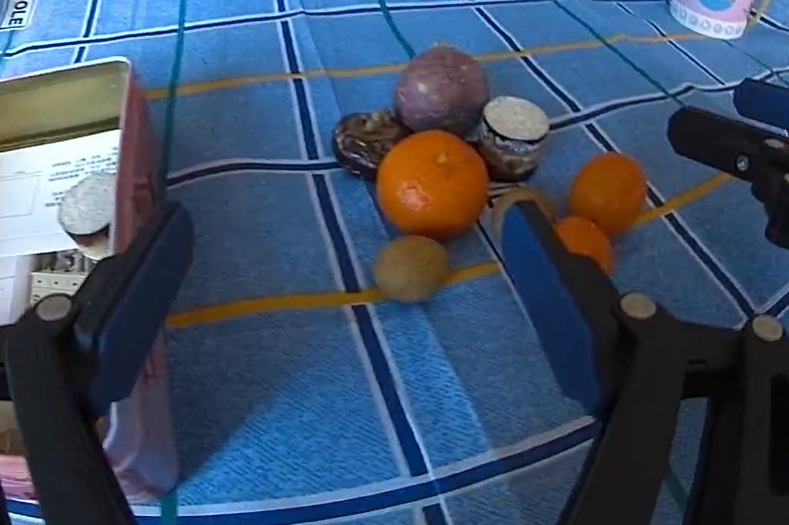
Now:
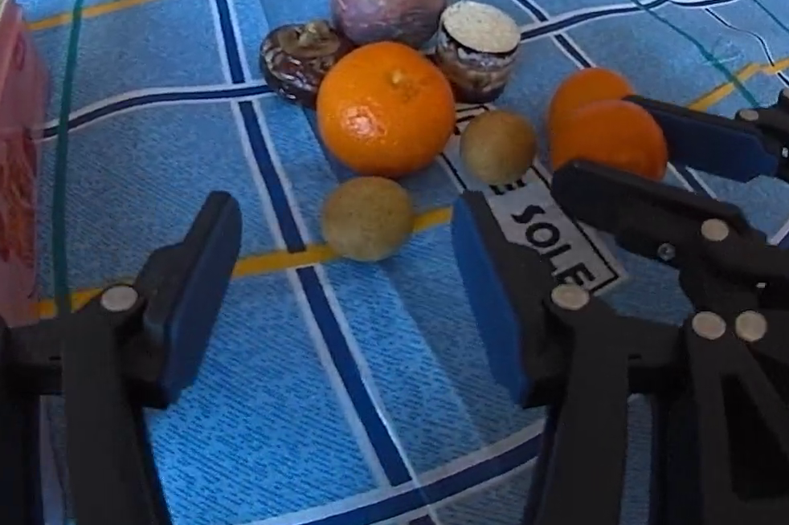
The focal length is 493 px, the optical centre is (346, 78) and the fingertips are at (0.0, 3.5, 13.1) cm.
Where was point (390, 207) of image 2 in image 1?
[429, 259]
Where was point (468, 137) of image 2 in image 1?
[499, 209]
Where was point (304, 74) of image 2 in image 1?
[367, 154]
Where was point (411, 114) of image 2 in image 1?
[451, 188]
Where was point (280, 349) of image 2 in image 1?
[333, 363]
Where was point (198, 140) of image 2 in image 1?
[277, 201]
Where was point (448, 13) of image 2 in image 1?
[489, 107]
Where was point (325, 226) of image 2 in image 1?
[377, 274]
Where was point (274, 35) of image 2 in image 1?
[344, 121]
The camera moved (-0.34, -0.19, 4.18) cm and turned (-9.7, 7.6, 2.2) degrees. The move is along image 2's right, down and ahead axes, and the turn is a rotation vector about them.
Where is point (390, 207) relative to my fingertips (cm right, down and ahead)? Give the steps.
Match in image 1: (429, 259)
Lens distortion: too large to triangulate
Depth ≈ 13.7 cm
Right of the camera = (x − centre x) × depth / focal length = (390 − 346) × 13.7 / 493 = 1.2 cm
Down from the camera = (y − centre y) × depth / focal length = (207 − 78) × 13.7 / 493 = 3.6 cm
From the fingertips = (right, down, depth) − fingertips = (1.2, 3.6, 13.7) − (0.0, 3.5, 13.1) = (1.2, 0.1, 0.6) cm
Would closing now pinch that exact spot? maybe
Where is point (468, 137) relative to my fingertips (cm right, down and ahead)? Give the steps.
Match in image 1: (499, 209)
Lens distortion: too large to triangulate
Depth ≈ 16.1 cm
Right of the camera = (x − centre x) × depth / focal length = (468 − 346) × 16.1 / 493 = 4.0 cm
Down from the camera = (y − centre y) × depth / focal length = (137 − 78) × 16.1 / 493 = 1.9 cm
From the fingertips = (right, down, depth) − fingertips = (4.0, 1.9, 16.1) − (0.0, 3.5, 13.1) = (4.0, -1.6, 3.0) cm
Would closing now pinch that exact spot? no
